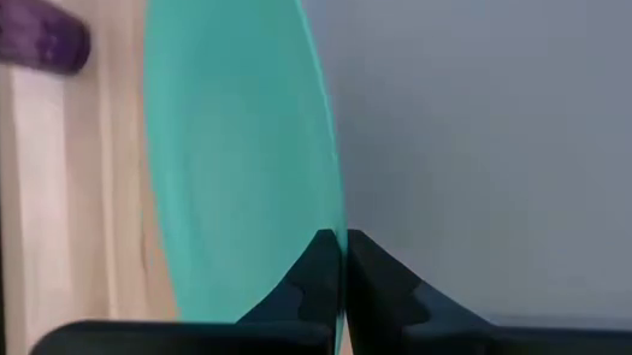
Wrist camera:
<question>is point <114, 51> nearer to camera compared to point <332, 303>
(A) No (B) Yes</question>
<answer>A</answer>
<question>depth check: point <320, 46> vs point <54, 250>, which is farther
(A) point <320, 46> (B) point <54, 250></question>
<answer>B</answer>
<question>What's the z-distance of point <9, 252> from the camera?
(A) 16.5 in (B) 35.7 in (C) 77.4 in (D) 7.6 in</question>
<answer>A</answer>
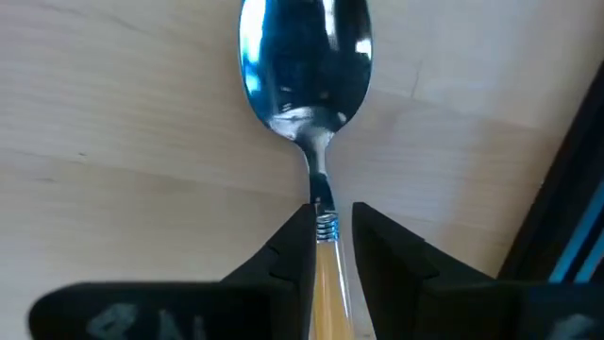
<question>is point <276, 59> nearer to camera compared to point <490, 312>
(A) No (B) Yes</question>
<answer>A</answer>
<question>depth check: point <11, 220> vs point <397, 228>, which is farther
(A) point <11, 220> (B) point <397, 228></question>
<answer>A</answer>
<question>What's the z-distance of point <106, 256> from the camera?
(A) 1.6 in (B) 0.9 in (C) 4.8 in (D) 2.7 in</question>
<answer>C</answer>
